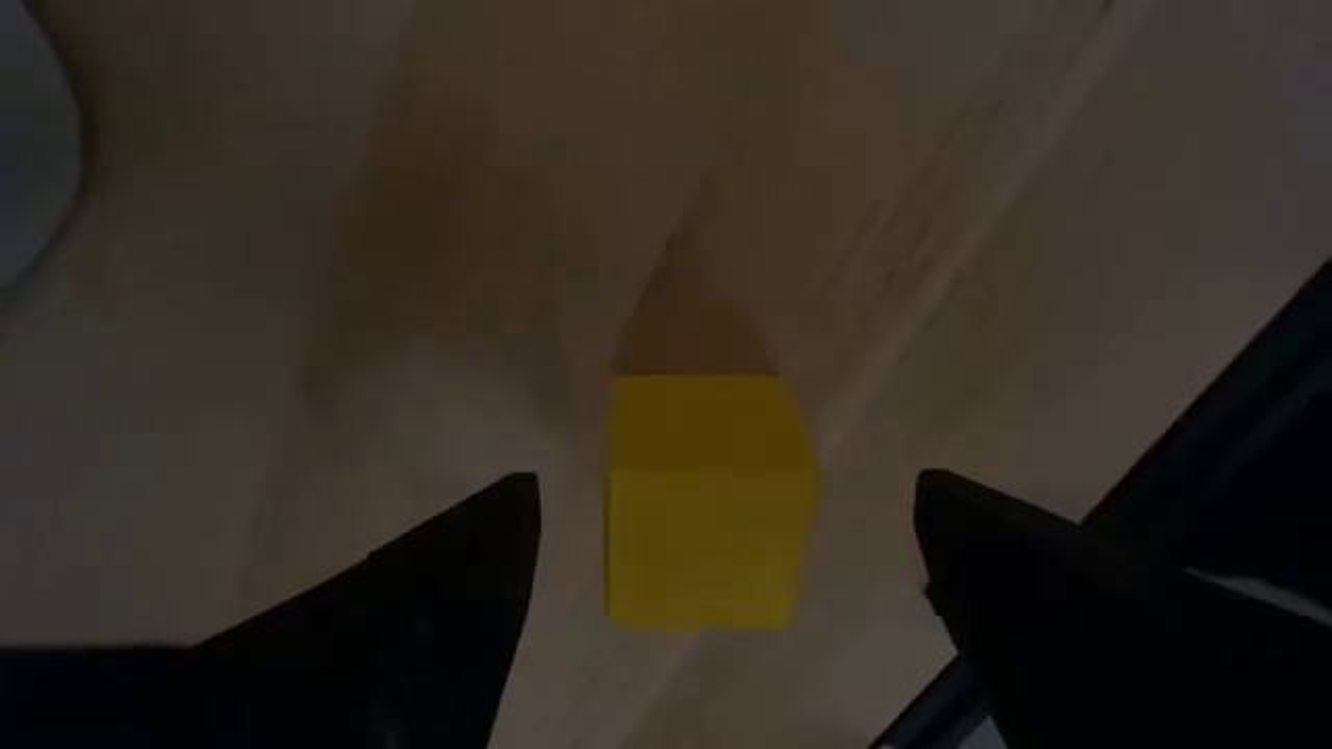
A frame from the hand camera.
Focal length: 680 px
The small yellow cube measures 1.1 inches across.
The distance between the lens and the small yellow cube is 3.6 inches.
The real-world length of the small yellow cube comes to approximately 1.6 inches.
